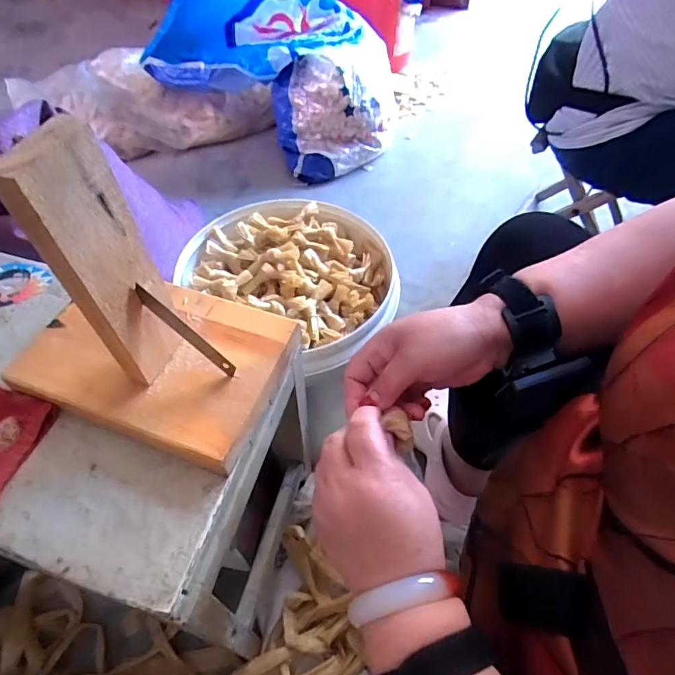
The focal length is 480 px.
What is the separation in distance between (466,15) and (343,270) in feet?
7.092

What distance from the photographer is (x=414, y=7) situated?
1701mm

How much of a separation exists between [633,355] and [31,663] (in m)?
0.830

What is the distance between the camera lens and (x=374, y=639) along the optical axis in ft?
0.887

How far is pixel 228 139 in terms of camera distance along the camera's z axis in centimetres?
144.0

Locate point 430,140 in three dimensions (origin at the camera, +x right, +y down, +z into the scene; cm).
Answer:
(28.5, -60.1, 147.0)

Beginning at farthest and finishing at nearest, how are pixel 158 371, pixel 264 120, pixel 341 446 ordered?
1. pixel 264 120
2. pixel 158 371
3. pixel 341 446

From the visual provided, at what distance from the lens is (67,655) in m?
0.677

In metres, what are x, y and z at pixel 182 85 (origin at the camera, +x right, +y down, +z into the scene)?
(-0.438, -0.711, 1.368)

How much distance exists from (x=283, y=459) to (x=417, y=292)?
54.1 centimetres

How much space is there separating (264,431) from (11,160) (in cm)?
26.4

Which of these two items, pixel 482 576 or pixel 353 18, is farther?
pixel 353 18

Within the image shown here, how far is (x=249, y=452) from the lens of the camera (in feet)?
1.282

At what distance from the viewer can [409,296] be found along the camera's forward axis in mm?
1057

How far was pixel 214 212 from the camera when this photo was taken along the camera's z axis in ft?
3.972

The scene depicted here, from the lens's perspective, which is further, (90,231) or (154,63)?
(154,63)

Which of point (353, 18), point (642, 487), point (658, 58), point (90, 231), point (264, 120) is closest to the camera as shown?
point (642, 487)

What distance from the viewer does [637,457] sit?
8.82 inches

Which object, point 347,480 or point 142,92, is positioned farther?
point 142,92

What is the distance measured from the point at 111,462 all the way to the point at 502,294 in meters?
0.322

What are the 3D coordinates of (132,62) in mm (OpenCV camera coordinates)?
(-607, -817, 1439)

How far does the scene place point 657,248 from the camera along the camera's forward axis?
0.337 meters

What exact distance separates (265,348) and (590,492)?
10.10 inches
